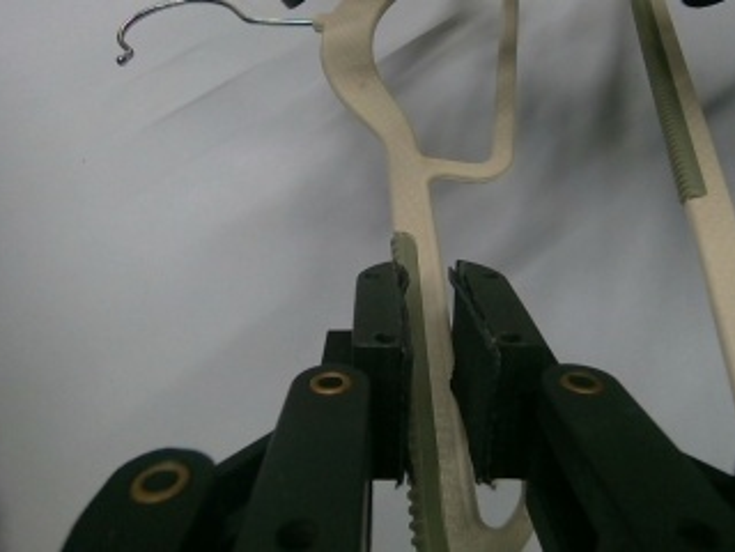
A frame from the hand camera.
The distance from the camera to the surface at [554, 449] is 0.066 m.
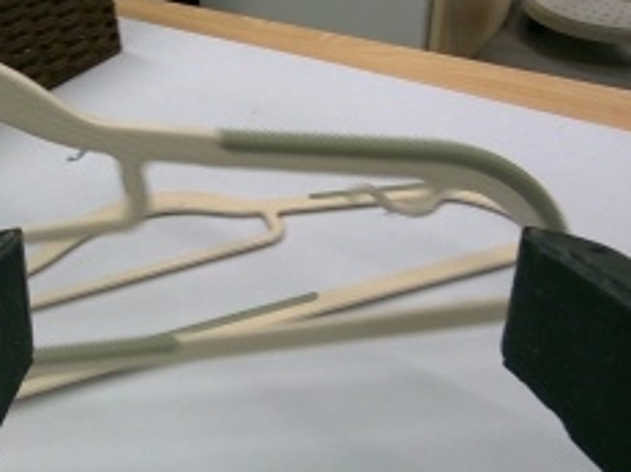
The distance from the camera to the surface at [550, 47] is 1.843 m.
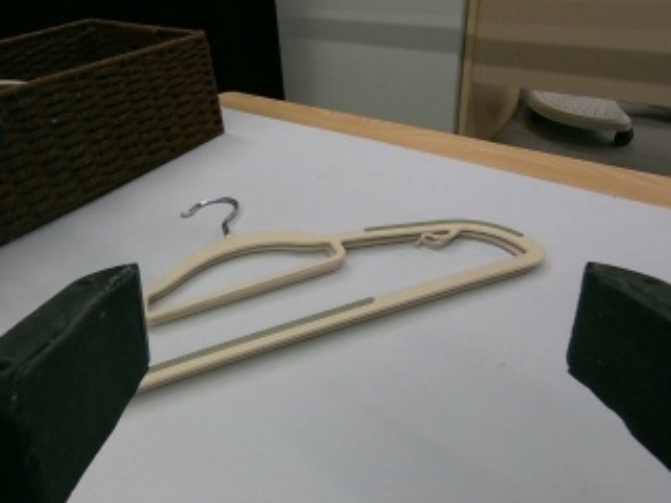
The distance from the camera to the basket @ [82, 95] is 0.416 m.
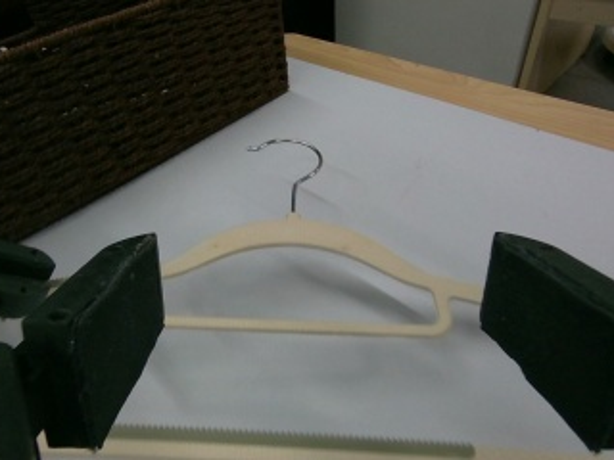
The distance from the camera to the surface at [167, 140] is 0.353 m.
